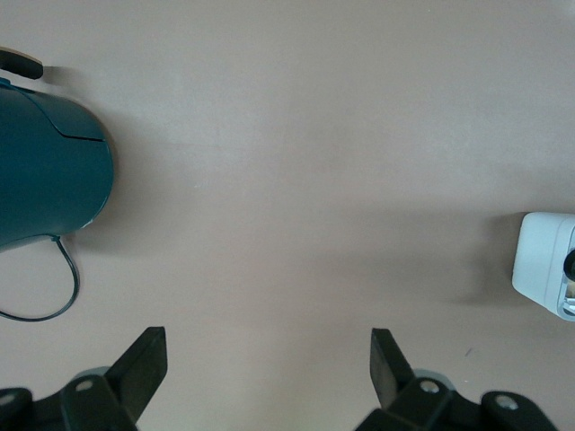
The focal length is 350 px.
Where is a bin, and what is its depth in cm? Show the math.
Position in the image: (542, 269)
Endpoints: (543, 212), (543, 306)
Span in pixels = 306 - 212 = 94 px
Actual span ~ 14.6 cm
Distance from the camera = focal length * actual span / span in pixels = 350 * 14.6 / 94 = 54.4 cm
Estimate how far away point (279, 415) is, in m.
0.65
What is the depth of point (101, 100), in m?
0.56
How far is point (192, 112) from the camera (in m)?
0.57
